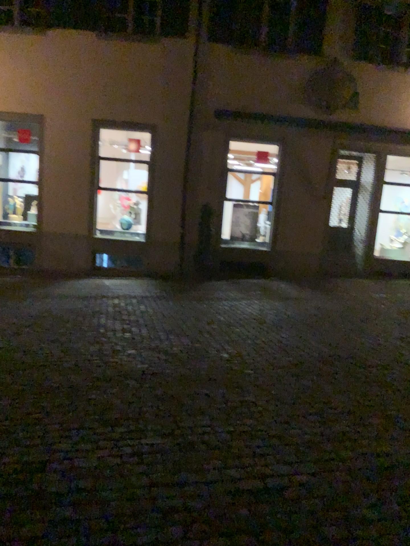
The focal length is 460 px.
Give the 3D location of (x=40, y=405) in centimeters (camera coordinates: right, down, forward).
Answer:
(-138, 117, 386)

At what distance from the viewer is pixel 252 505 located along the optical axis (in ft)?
8.39

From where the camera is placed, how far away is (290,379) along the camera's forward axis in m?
4.67

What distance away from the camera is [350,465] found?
300 centimetres

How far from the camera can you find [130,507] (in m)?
2.49

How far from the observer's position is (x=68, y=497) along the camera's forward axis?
2.58 m

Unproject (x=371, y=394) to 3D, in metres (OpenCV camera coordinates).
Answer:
(1.58, 1.20, 4.31)

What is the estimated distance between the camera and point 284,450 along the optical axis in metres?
3.19

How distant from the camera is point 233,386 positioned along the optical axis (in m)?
4.47

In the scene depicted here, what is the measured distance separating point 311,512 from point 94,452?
145cm

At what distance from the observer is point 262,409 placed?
12.8 feet

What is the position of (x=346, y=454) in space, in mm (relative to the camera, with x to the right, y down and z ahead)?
(972, 1286, 3139)

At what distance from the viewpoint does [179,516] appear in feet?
8.01

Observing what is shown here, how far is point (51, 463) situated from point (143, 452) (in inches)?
23.3
